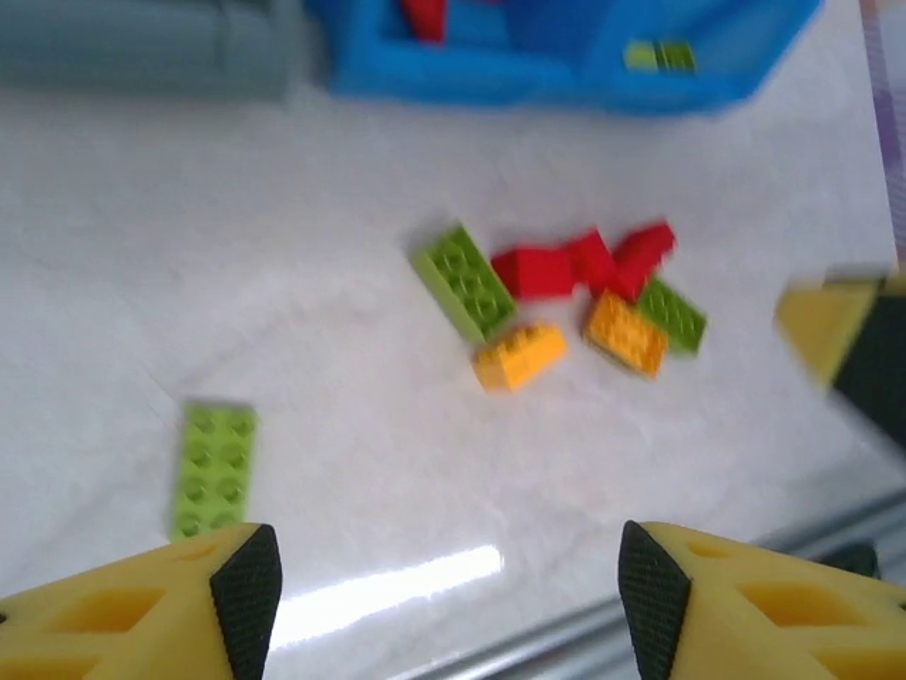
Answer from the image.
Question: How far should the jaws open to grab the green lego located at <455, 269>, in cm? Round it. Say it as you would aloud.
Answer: four centimetres

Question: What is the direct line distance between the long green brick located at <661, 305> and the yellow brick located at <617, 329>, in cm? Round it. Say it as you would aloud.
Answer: four centimetres

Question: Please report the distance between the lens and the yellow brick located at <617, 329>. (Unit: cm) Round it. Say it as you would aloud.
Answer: thirty-seven centimetres

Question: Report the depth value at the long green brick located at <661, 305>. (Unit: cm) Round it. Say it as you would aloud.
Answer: thirty-nine centimetres

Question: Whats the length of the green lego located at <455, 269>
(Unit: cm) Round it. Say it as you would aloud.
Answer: six centimetres

